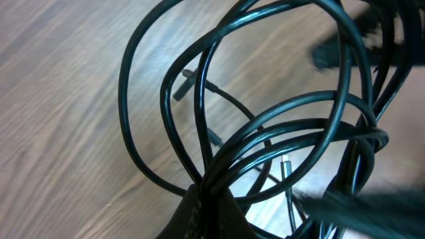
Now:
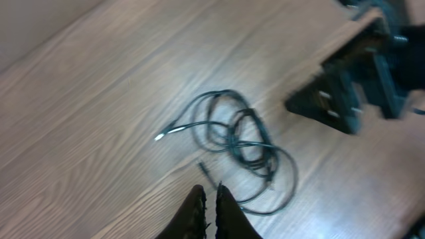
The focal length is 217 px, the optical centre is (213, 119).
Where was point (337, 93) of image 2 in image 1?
moved
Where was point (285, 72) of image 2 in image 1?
[271, 34]
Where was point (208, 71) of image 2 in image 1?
[156, 37]
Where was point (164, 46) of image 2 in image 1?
out of view
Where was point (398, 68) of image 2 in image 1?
out of view
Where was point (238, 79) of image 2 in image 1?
hidden
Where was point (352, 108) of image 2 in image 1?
moved
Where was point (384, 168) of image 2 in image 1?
[384, 152]
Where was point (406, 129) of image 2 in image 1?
[412, 102]
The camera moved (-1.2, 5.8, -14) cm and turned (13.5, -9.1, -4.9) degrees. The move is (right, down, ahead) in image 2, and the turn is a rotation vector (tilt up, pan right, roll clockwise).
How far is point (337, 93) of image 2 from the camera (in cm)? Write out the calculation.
In image 1: it moved, so can't triangulate
Estimated depth ≈ 18.5 cm
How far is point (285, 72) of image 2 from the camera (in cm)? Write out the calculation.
In image 1: (271, 34)
Lens distortion: small
Corrected for the turn = (271, 34) rotated by (-13.5, 9.1, 4.9) degrees = (310, 92)
Disparity in x = 310 − 285 = 25 px
Pixels from centre = 310 − 213 = 97 px
Depth = (focal length × move right − pixels from centre × move ahead) / disparity = (217 × (-1.2) − 97 × (-14)) / 25 = (-260.4 − (-1358)) / 25 = 1097.6 / 25 = 43.9 cm
